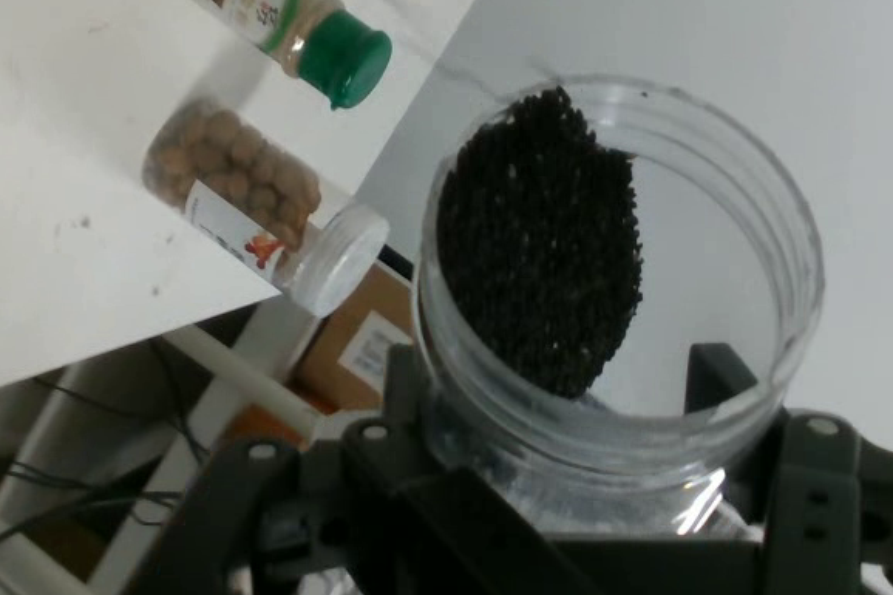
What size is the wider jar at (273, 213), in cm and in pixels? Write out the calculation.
Physical span ≈ 12.9 cm
Edge pixels: (159, 132), (362, 276)
Span in the image = √((362 - 159)² + (276 - 132)²) = 249 px
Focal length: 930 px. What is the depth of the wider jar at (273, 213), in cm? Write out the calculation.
Distance = focal length · physical span / span in the image = 930 · 12.9 / 249 = 48.2 cm
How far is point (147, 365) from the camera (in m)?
1.526
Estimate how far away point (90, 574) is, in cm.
147.7
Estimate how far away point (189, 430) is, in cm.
131.7
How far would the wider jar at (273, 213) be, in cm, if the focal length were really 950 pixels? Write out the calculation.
Distance = focal length · physical span / span in the image = 950 · 12.9 / 249 = 49.2 cm
